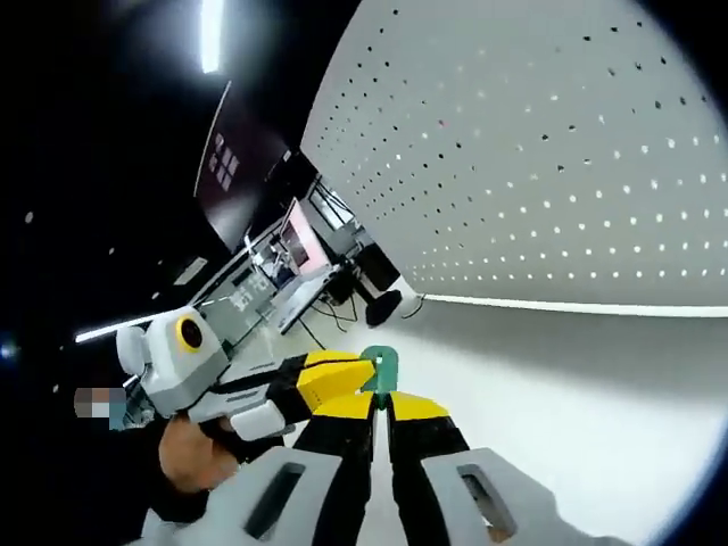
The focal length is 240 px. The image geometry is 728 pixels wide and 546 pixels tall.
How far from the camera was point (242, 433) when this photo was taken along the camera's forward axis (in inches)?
4.04

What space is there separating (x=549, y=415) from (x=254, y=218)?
0.849 m

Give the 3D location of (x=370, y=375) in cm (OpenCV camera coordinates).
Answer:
(-0.4, 5.9, 13.7)

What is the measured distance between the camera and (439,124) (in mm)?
177

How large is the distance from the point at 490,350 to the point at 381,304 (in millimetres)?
312

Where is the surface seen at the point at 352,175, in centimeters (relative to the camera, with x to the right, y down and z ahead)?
(-3.8, -15.5, 33.6)

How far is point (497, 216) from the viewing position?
0.681 ft

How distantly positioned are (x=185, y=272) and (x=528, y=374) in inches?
223.11

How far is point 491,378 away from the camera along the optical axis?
21.7cm

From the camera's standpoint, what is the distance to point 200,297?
4642 mm

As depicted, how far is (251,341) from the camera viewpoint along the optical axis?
15.182ft

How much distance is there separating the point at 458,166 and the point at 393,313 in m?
0.352

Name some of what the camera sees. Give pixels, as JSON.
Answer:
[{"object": "small green hook", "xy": [379, 370]}]

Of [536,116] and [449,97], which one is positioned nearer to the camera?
[536,116]

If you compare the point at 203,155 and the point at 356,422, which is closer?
the point at 356,422

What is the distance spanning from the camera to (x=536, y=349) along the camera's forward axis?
0.202 meters

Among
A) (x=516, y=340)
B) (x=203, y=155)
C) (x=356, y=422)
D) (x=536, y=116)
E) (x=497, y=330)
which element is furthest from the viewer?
(x=203, y=155)

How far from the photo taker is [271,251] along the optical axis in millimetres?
5378
